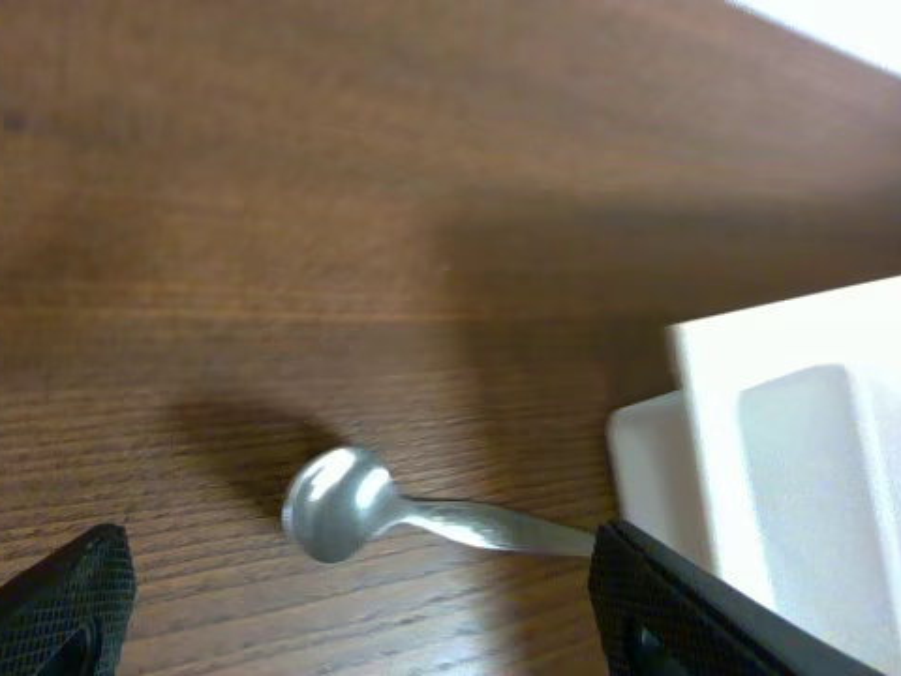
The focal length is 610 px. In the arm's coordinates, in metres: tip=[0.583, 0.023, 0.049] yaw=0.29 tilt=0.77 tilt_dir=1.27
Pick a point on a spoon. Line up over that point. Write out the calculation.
Spoon: pixel (346, 504)
Going straight down, the gripper lands at: (248, 515)
Offset right in the image ≈ 0.020 m
Offset up in the image ≈ 0.003 m
Image right, in the arm's axes = (cos(yaw), sin(yaw)) = (cos(0.29), sin(0.29)) = (0.958, 0.286)
Image up, in the arm's axes = (-sin(yaw), cos(yaw)) = (-0.286, 0.958)
Move = offset right × image right + offset up × image up = 0.020 × (0.958, 0.286) + 0.003 × (-0.286, 0.958) = (0.018, 0.009) m
Goal = tip + move = (0.583, 0.023) + (0.018, 0.009) = (0.601, 0.032) m
Length of the move = √(0.018² + 0.009²) = 0.02012 m
Already lined up (within 0.02 m)? 0.02012 ≥ 0.02, so no
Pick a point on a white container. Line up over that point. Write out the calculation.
White container: pixel (787, 462)
Going straight down, the gripper lands at: (248, 515)
Offset right in the image ≈ 0.178 m
Offset up in the image ≈ 0.012 m
Image right, in the arm's axes = (cos(yaw), sin(yaw)) = (cos(0.29), sin(0.29)) = (0.958, 0.286)
Image up, in the arm's axes = (-sin(yaw), cos(yaw)) = (-0.286, 0.958)
Move = offset right × image right + offset up × image up = 0.178 × (0.958, 0.286) + 0.012 × (-0.286, 0.958) = (0.167, 0.062) m
Goal = tip + move = (0.583, 0.023) + (0.167, 0.062) = (0.750, 0.085) m
Length of the move = √(0.167² + 0.062²) = 0.178 m
Already lined up (within 0.02 m)? 0.178 ≥ 0.02, so no
